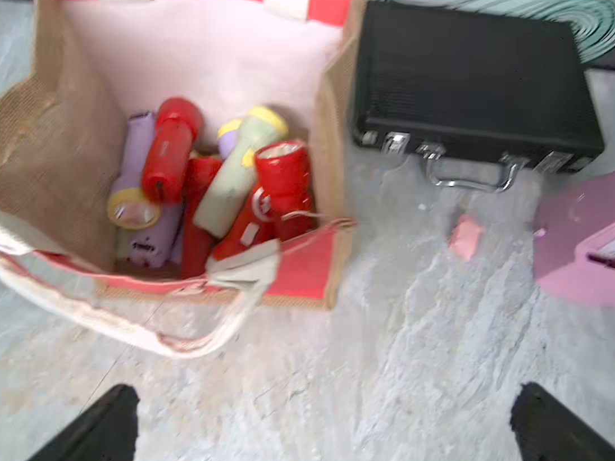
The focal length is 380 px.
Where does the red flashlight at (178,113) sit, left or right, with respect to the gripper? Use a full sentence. Aligning the TCP with the red flashlight at (178,113) requires a shift to the left.
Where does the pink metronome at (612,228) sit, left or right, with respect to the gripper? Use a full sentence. Aligning the TCP with the pink metronome at (612,228) requires a shift to the right.
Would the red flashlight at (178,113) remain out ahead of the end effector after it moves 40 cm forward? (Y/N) N
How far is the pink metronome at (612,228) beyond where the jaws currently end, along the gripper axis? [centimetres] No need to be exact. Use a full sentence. The axial distance from the jaws to the pink metronome at (612,228) is 24 cm.
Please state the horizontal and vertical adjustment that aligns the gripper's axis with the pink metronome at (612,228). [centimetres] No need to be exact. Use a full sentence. To line the gripper up with the pink metronome at (612,228) in its own frame, it should move 27 cm to the right and 10 cm down.
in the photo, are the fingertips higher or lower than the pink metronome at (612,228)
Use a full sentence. In the photo, the fingertips appear lower than the pink metronome at (612,228).
